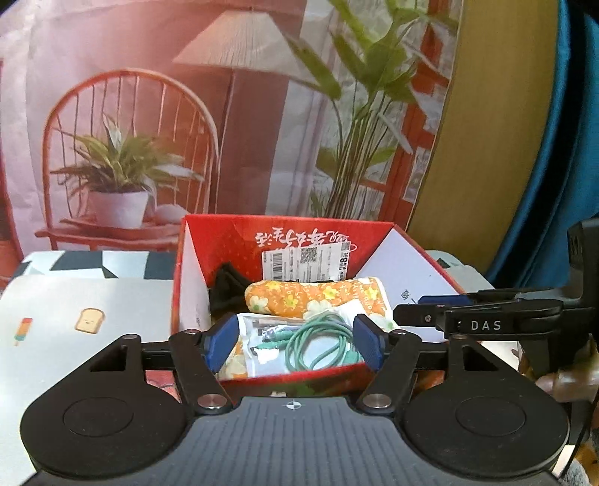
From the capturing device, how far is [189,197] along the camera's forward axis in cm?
56.4

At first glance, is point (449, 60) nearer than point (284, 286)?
No

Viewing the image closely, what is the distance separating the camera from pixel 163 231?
0.584 metres

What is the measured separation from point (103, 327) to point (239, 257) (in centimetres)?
21.5

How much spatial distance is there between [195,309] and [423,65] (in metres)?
0.676

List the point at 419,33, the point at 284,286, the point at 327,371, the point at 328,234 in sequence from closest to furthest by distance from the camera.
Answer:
1. the point at 327,371
2. the point at 284,286
3. the point at 328,234
4. the point at 419,33

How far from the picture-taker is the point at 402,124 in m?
0.579

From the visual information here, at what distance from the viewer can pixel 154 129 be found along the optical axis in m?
0.460

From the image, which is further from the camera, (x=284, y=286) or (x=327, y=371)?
(x=284, y=286)

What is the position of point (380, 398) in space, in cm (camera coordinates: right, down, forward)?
(2.1, 3.6, 5.9)

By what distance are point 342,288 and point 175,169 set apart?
0.408 m

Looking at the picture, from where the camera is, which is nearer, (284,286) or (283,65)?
(284,286)

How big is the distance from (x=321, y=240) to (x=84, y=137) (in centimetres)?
51.3

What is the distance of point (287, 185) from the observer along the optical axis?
61.0cm

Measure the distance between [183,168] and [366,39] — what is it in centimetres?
47.2

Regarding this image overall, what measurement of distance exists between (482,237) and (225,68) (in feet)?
2.514

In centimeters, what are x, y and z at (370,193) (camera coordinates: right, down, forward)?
(18.7, -14.0, 66.3)

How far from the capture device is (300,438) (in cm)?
4.6

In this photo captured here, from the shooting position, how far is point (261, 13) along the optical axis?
381 mm

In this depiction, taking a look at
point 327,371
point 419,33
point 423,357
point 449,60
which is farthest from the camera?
point 449,60

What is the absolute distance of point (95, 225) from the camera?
523 millimetres

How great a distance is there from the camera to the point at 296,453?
0.041 meters

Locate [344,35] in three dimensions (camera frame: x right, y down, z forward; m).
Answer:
(0.102, -0.437, 0.439)
